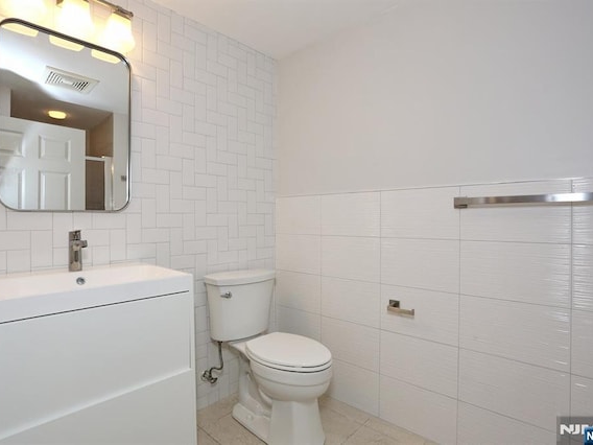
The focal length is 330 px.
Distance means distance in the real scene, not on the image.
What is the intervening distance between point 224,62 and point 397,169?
4.12 ft

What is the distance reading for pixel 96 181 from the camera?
5.07 feet

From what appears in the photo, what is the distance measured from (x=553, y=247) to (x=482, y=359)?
23.3 inches

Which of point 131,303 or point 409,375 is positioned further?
point 409,375

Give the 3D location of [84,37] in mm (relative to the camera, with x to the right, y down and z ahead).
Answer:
(-990, -863, 1504)

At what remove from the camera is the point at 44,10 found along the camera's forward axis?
1.39m

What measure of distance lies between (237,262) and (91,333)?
109 cm

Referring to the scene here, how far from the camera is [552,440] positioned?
1371mm

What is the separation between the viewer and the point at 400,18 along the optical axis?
1774 mm

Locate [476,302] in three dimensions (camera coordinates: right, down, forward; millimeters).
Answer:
(842, 374, 1553)

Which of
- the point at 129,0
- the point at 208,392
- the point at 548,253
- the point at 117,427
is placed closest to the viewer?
the point at 117,427

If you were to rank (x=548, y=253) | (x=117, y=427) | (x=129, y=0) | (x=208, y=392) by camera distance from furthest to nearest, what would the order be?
(x=208, y=392)
(x=129, y=0)
(x=548, y=253)
(x=117, y=427)

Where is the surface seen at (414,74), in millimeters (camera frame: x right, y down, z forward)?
(620, -774, 1732)

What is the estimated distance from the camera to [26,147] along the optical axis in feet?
4.45

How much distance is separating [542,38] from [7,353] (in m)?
2.24

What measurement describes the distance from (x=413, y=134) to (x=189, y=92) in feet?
4.19

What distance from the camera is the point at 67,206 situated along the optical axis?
146cm

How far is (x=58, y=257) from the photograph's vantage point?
144 centimetres

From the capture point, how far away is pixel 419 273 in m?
1.72

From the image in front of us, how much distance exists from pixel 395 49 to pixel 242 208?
129 cm

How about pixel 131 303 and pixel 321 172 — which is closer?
pixel 131 303

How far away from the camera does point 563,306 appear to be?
1.36 m

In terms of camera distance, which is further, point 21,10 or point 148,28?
point 148,28
